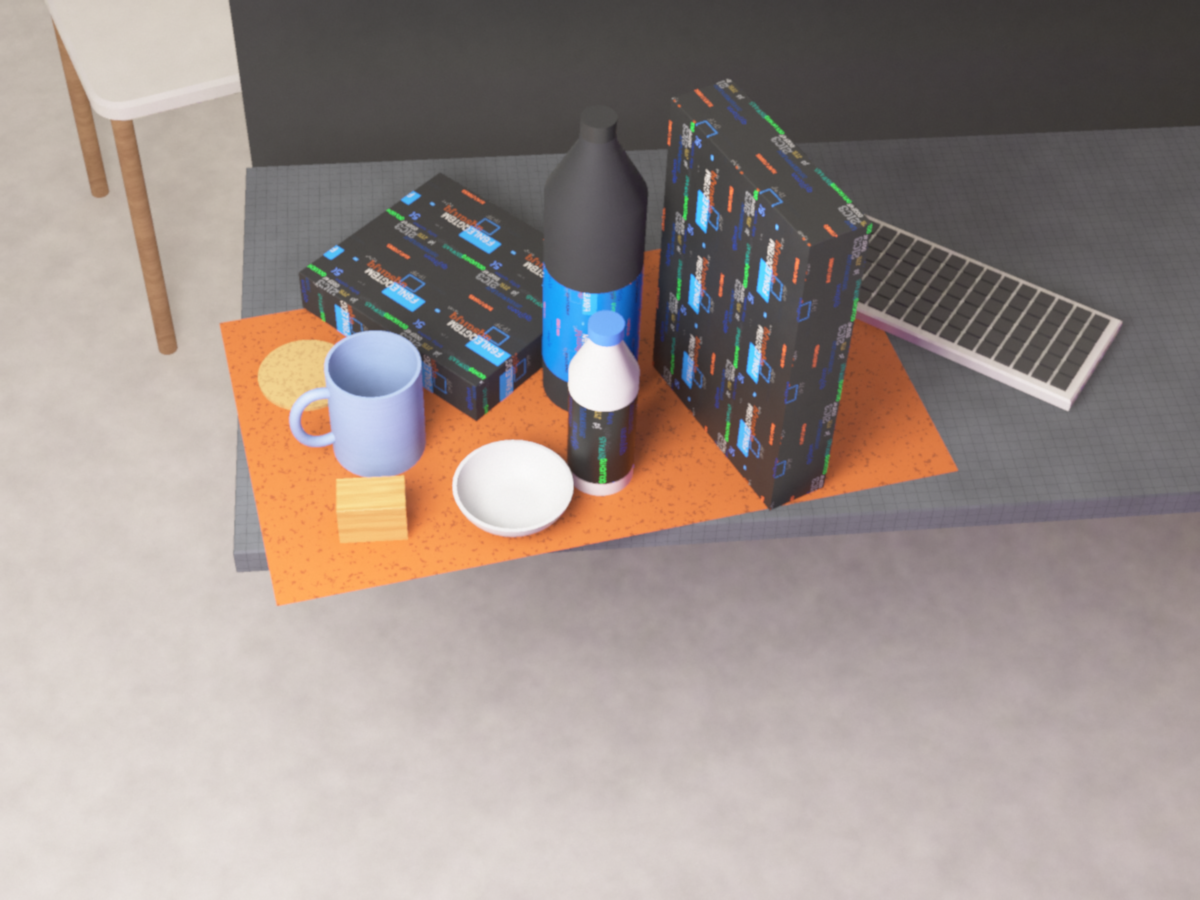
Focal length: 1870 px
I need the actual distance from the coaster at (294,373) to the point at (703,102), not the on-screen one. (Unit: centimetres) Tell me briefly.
It's about 48 cm.
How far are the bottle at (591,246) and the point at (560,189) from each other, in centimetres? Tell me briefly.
~5 cm
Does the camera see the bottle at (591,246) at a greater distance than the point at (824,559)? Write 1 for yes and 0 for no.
0
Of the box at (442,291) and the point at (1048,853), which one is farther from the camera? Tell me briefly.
The point at (1048,853).
